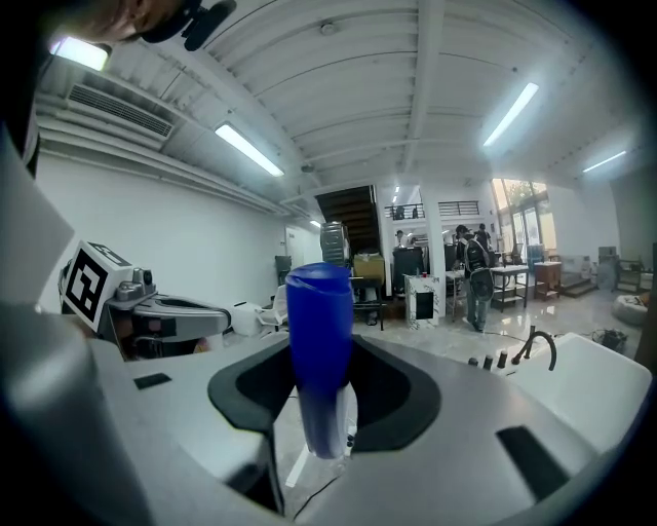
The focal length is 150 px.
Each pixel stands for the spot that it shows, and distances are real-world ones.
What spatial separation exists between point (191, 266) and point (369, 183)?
137.10 inches

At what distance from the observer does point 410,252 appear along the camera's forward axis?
2762 millimetres

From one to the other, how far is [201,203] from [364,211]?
3495 mm

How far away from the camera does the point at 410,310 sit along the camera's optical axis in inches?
83.82

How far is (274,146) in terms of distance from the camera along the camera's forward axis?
191.2 cm

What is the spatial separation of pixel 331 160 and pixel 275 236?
8.231 feet

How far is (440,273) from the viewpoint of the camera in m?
2.324

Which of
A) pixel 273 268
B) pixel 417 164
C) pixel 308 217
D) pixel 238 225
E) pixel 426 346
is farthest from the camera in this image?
pixel 308 217

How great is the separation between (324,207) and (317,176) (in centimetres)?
106.7

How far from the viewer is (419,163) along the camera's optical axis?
241.1 centimetres

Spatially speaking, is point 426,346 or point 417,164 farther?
point 417,164

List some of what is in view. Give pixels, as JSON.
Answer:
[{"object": "bottle", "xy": [320, 338]}]

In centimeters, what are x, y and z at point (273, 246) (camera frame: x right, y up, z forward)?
(-147.2, 35.6, 402.9)

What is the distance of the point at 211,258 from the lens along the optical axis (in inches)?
91.82

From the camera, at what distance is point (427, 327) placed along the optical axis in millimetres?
2028

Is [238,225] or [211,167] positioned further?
[238,225]

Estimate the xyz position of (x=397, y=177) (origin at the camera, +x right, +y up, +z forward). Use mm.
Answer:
(1315, 1553, 2590)

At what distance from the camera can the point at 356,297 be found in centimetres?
287.5
